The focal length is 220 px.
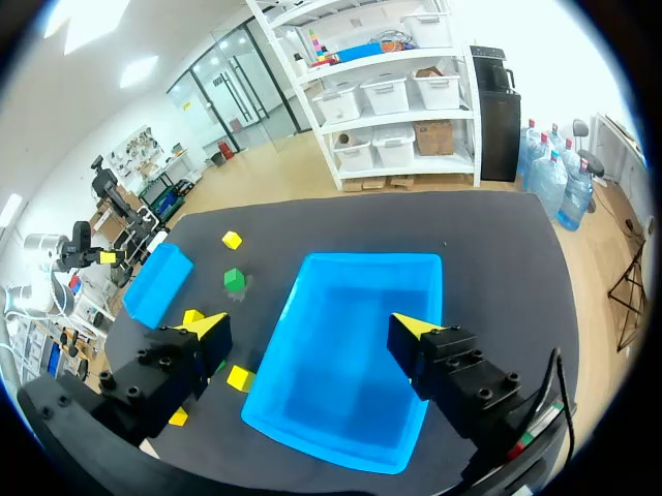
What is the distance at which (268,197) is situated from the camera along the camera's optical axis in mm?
2152

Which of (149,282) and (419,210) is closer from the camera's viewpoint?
(419,210)

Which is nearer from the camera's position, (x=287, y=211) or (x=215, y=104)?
(x=287, y=211)

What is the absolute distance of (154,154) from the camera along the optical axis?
120.95 inches

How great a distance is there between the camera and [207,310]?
396mm

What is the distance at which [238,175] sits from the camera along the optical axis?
2.987 metres

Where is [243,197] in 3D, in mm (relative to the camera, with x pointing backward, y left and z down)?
(-2395, 857, -501)

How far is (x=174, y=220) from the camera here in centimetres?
303.4

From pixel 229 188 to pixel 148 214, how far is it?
5.172 ft

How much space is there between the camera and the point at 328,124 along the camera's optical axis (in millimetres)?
1360

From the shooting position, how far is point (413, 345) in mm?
78

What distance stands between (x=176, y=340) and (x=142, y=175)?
4.504 m

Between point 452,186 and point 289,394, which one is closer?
point 289,394

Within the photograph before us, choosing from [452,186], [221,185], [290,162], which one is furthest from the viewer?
[221,185]

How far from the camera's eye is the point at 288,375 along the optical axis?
23.3 cm

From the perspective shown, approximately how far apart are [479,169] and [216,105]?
4061 millimetres

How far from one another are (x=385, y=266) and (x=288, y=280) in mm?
188

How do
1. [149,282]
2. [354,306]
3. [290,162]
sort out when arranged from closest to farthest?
1. [354,306]
2. [149,282]
3. [290,162]

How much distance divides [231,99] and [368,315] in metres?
4.049

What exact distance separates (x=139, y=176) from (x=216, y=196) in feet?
6.473

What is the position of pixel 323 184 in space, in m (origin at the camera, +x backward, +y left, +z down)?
(-1.935, -0.048, -0.514)

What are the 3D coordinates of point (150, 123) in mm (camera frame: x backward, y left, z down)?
(-2796, 3199, -2257)

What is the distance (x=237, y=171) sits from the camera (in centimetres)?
316.6
